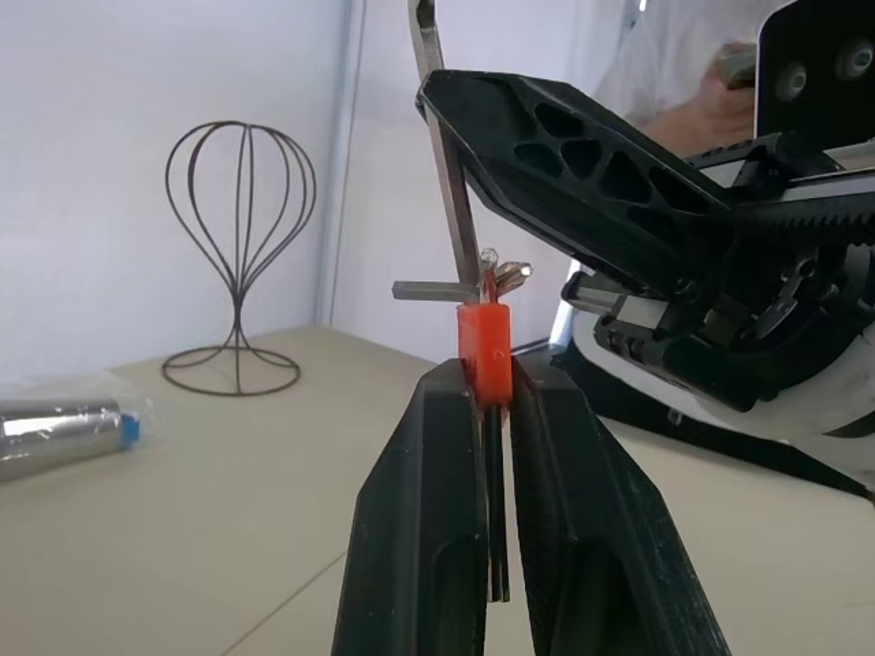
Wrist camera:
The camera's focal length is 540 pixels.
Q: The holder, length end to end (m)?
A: 0.017 m
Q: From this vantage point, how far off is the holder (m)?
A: 0.091 m
